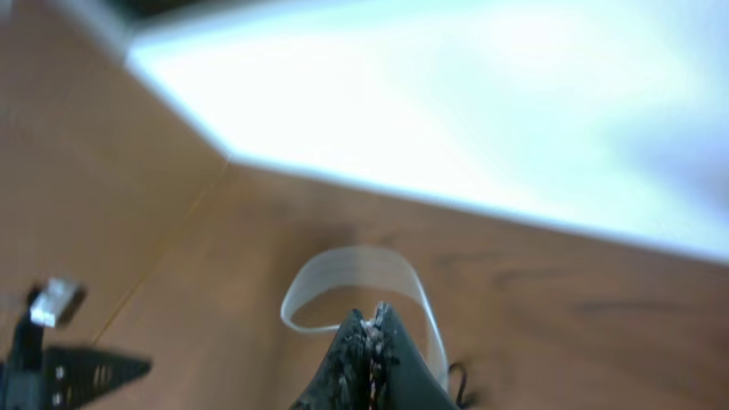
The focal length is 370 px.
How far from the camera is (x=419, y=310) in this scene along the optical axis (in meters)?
0.559

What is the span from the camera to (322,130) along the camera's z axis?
65.5 cm

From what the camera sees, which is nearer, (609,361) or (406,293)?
(609,361)

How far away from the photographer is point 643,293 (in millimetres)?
439

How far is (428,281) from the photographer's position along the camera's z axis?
57.7 centimetres

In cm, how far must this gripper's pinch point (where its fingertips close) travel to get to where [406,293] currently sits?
50.6

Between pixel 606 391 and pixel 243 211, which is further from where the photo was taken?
pixel 243 211

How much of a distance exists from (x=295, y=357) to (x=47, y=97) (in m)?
0.715

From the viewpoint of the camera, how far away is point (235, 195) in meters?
0.965

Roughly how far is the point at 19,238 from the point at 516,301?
94.8 centimetres

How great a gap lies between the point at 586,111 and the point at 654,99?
5.3 centimetres

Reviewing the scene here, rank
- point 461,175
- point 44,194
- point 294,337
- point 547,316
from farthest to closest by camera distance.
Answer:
point 44,194
point 294,337
point 461,175
point 547,316

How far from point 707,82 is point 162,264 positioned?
3.447ft

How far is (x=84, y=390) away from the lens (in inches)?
13.49

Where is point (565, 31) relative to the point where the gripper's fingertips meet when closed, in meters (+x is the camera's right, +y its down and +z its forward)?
(0.165, -0.173, 0.200)

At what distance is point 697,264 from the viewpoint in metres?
0.429

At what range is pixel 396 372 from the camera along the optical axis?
0.199 feet

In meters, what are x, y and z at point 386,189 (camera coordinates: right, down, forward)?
(0.050, -0.027, 0.725)

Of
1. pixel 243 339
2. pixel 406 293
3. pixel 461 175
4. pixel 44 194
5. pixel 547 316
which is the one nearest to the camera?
pixel 547 316

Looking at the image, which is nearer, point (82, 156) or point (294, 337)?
point (294, 337)

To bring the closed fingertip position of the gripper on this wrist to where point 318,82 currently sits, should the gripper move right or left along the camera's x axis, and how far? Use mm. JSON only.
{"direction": "left", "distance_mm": 62}

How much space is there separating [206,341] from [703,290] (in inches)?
30.65

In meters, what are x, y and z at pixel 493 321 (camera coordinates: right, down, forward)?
(0.181, 0.161, 0.501)

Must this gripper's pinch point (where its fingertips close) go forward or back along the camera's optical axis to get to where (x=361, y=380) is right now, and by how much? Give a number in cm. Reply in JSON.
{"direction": "back", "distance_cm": 2.9}

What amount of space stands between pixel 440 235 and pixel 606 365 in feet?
0.915

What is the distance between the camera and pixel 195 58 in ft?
2.259

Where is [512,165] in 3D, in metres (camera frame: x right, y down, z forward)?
(0.191, -0.048, 0.466)
